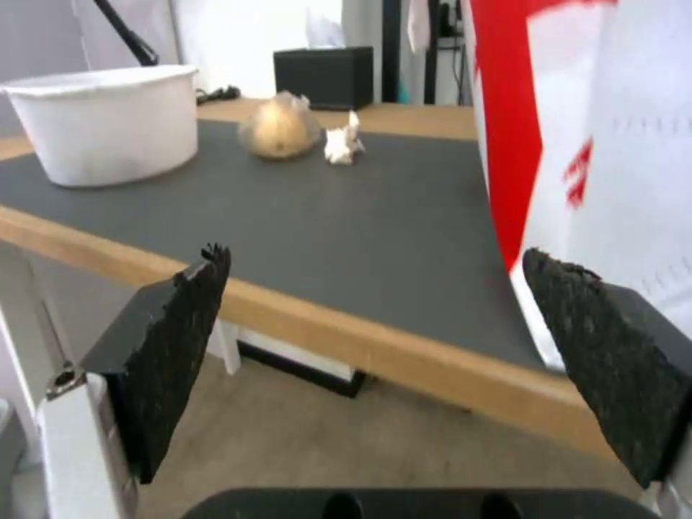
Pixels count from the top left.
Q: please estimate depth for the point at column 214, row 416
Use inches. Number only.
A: 47.5
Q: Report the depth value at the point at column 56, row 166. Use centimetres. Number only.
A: 39.8
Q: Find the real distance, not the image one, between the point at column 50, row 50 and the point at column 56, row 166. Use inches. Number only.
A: 39.2
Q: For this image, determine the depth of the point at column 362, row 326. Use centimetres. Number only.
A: 21.6
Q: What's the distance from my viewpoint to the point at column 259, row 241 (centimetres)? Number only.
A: 30.8
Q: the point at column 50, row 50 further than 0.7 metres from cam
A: yes
